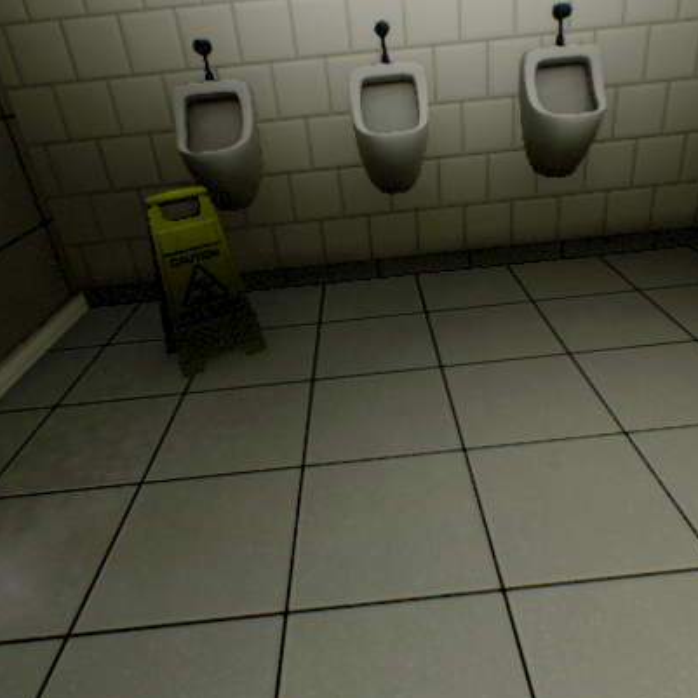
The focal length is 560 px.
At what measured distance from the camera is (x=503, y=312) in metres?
2.49

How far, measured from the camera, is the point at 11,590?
1.48 meters

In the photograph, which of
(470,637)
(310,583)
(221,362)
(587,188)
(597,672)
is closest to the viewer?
(597,672)

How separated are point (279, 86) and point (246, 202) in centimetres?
56

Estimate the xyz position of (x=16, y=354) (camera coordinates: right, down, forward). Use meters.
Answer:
(-1.42, 0.02, 2.49)

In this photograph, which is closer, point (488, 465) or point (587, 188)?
point (488, 465)

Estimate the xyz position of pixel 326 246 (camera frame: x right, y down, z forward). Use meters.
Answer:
(-0.11, -0.55, 2.96)

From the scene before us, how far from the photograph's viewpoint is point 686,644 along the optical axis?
3.63ft

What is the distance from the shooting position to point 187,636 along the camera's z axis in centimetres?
129

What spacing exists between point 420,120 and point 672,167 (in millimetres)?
1380

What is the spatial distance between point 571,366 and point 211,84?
1971 mm

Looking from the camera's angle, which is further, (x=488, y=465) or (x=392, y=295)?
(x=392, y=295)

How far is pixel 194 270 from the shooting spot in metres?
2.24

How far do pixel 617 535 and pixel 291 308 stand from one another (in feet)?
6.07

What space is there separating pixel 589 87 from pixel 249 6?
1590 mm

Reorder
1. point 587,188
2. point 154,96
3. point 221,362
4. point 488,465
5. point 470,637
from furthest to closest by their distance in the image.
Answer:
1. point 587,188
2. point 154,96
3. point 221,362
4. point 488,465
5. point 470,637

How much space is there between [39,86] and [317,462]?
221 centimetres

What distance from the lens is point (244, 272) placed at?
3034 millimetres

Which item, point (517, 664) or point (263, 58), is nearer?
point (517, 664)

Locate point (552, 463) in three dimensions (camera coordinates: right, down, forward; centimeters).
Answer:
(60, 33, 161)

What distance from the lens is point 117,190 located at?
2.83 meters

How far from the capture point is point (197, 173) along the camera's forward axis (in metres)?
2.49

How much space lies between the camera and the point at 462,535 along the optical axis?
1.43 metres
